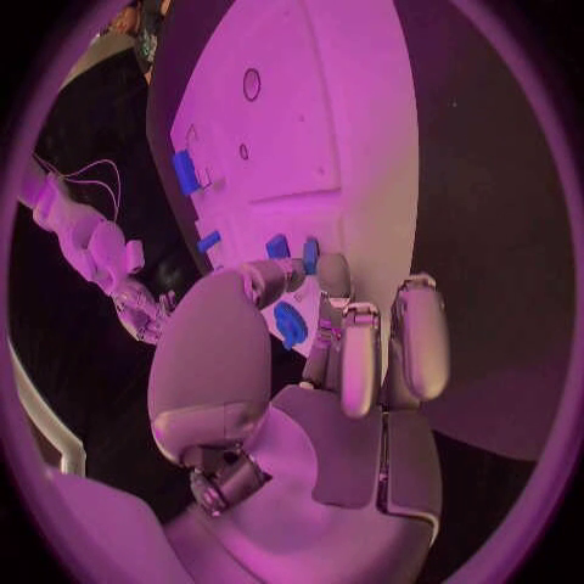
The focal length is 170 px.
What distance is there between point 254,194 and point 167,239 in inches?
24.60

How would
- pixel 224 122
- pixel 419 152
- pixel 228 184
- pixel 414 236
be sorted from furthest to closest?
pixel 228 184, pixel 224 122, pixel 414 236, pixel 419 152

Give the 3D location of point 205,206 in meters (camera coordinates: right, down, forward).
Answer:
(-0.157, -0.120, 0.252)

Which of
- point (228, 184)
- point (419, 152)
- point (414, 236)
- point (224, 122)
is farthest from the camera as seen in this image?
point (228, 184)

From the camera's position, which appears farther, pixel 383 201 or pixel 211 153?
pixel 211 153

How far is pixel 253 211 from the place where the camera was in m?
0.168

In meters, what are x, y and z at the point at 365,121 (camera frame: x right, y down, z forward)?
(0.041, -0.078, 0.069)

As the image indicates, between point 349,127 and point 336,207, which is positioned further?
point 336,207

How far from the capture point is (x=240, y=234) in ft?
0.696

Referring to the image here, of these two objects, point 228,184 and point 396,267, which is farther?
point 228,184

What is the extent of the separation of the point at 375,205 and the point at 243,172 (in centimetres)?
12.8

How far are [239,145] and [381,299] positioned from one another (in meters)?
0.173

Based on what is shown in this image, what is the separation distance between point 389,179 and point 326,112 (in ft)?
0.168

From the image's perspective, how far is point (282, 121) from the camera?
0.311 ft

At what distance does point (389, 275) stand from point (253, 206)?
142mm

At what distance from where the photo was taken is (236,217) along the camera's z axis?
19.8cm

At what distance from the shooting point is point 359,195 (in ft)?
0.313

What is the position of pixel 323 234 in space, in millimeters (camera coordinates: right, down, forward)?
(23, -35, 125)

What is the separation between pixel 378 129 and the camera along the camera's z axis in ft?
0.222

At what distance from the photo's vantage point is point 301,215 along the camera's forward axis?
130 mm

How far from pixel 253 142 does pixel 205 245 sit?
0.156 m

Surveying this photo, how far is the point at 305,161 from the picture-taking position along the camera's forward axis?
0.102 metres

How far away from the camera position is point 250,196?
0.158 m
